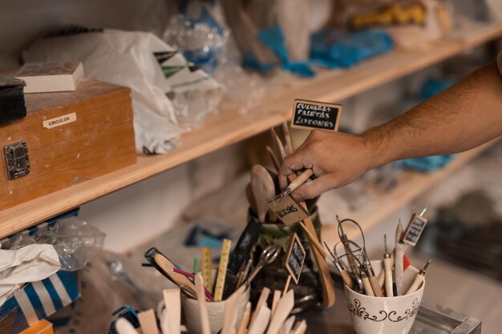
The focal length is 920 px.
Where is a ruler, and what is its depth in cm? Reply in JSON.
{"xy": [222, 269], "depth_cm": 152.6}
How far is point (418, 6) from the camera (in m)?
2.402
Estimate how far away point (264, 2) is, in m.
2.028
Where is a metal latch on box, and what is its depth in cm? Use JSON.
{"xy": [17, 159], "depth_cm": 137.0}
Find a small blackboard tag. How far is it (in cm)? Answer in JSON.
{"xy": [316, 115], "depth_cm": 152.6}
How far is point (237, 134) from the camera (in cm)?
171.5
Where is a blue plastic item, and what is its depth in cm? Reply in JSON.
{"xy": [348, 47], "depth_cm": 219.8}
